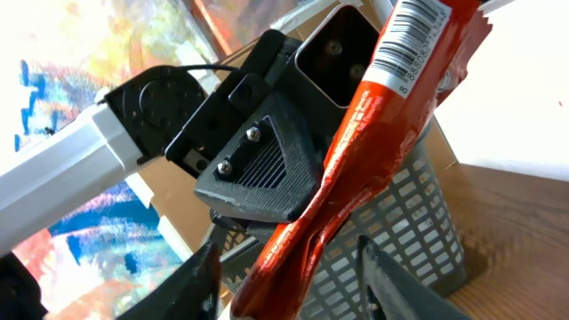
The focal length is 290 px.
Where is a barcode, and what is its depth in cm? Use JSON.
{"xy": [420, 16], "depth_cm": 7.8}
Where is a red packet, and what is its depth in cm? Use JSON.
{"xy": [436, 31], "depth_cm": 7.8}
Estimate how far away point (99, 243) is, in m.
0.790
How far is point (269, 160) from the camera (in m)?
0.117
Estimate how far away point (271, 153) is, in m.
0.118
